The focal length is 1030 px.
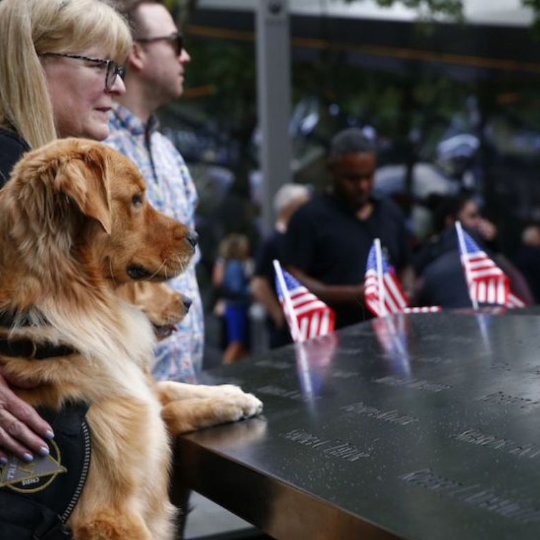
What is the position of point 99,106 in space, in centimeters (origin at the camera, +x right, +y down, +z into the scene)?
(-49, -47, 295)

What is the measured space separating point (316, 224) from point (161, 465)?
3564 mm

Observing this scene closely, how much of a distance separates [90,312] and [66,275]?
107mm

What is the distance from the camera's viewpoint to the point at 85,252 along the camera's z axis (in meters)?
2.54

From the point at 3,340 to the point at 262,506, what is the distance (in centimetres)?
71

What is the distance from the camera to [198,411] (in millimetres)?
2854

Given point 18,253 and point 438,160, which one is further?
point 438,160

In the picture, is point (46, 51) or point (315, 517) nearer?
point (315, 517)

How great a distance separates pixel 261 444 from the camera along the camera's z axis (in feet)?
8.22

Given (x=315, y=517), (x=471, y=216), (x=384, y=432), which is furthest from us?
(x=471, y=216)

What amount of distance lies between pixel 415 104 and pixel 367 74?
107 centimetres

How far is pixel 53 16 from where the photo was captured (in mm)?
2820

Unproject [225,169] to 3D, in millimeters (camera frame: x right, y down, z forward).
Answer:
(-769, -1752, 17986)

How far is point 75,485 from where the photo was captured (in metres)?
2.31

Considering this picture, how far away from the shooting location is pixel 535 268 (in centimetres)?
1354

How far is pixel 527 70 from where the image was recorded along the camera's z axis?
1861 cm

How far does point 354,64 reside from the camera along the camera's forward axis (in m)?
18.1

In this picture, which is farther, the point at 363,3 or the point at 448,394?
the point at 363,3

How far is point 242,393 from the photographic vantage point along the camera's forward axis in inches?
114

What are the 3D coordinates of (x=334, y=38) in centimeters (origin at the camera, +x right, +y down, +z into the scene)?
(109, -394, 1771)

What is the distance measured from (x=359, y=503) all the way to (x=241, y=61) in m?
16.4

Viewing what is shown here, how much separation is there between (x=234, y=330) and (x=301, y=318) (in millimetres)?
7938

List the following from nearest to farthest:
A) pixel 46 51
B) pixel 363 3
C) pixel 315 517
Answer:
pixel 315 517 → pixel 46 51 → pixel 363 3
